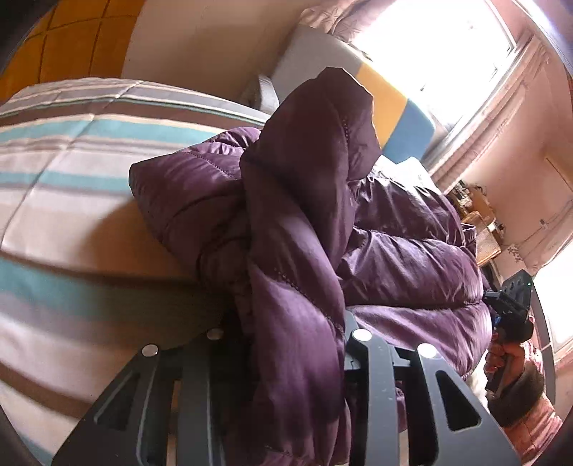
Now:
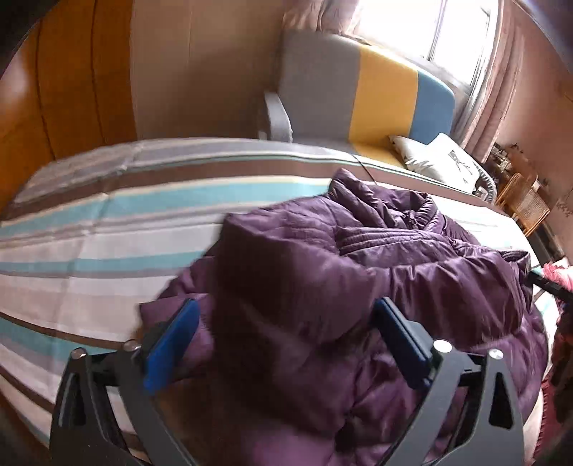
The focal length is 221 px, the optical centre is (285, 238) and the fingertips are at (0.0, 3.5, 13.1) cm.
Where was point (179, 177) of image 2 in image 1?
[174, 117]
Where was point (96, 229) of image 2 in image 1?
[75, 145]
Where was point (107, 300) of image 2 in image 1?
[72, 218]
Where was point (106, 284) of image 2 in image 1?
[75, 201]
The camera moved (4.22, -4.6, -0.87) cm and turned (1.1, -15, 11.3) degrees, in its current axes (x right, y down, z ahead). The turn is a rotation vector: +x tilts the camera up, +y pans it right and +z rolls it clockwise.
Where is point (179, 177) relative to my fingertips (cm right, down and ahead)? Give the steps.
Same point in image 1: (174, 117)
Lens distortion: too large to triangulate
Depth by eye ≈ 29.3 cm
Right of the camera ≈ -15.9 cm
Down from the camera ≈ -9.2 cm
Offset = (right, down, depth) - fingertips = (-15.9, -9.2, 29.3) - (0.0, 3.5, 13.1) = (-15.9, -12.7, 16.2) cm
Between the fingers? no
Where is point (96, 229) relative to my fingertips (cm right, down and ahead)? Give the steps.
Same point in image 1: (75, 145)
Lens distortion: too large to triangulate
Depth by eye ≈ 21.0 cm
Right of the camera ≈ -24.8 cm
Down from the camera ≈ -1.2 cm
Offset = (right, down, depth) - fingertips = (-24.8, -1.2, 21.0) - (0.0, 3.5, 13.1) = (-24.8, -4.7, 7.9) cm
Between the fingers? no
